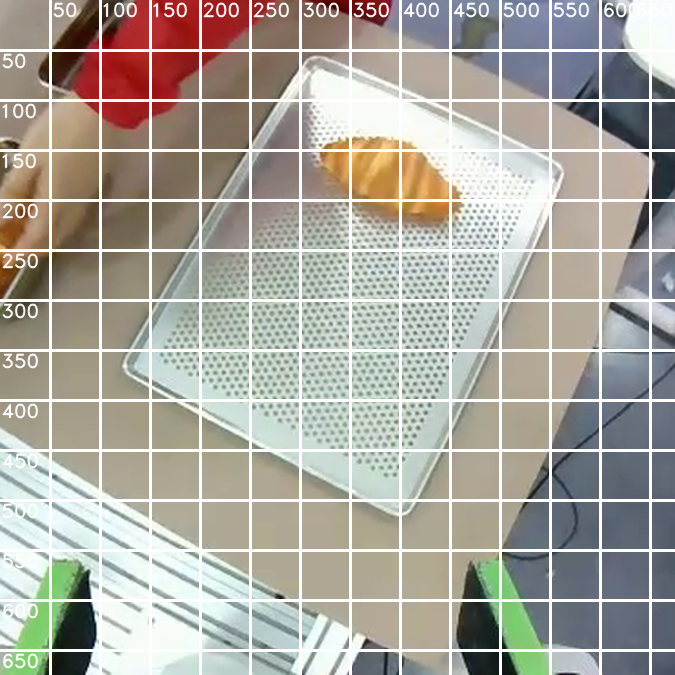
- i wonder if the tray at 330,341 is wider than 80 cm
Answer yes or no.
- no
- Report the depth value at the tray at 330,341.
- 62.8 cm
